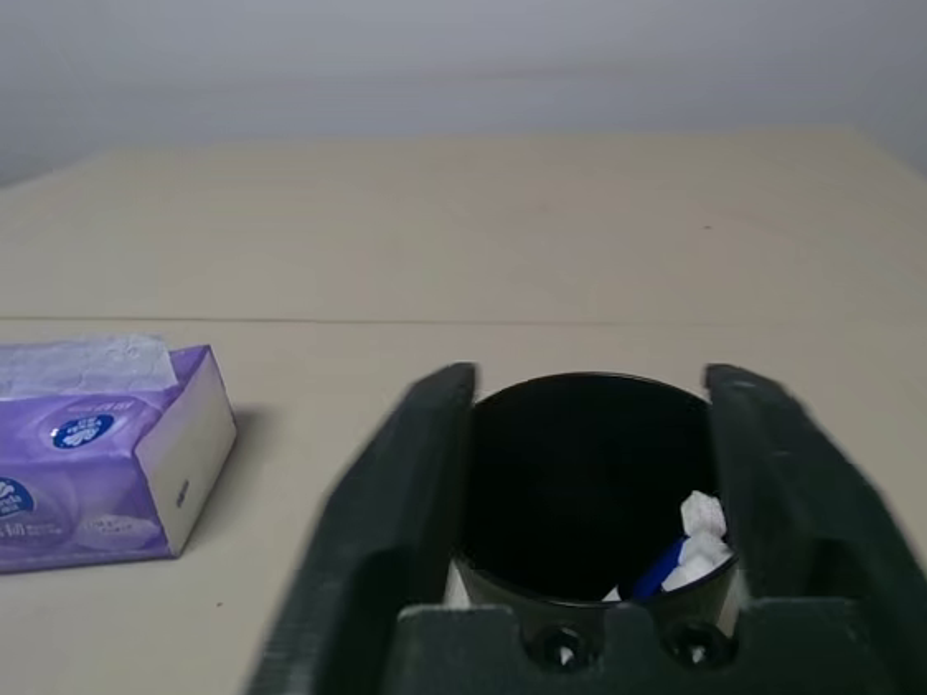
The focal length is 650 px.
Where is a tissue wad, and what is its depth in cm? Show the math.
Pixel: (108, 476)
Opposite edges: (108, 395), (123, 561)
Size in pixels = √((123 − 108)² + (561 − 395)²) = 167 px
Real size ≈ 7.4 cm
Distance = focal length × real size / size in pixels = 650 × 7.4 / 167 = 28.8 cm
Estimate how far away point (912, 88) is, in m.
1.160
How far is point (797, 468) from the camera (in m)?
0.091
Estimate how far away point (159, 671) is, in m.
0.245
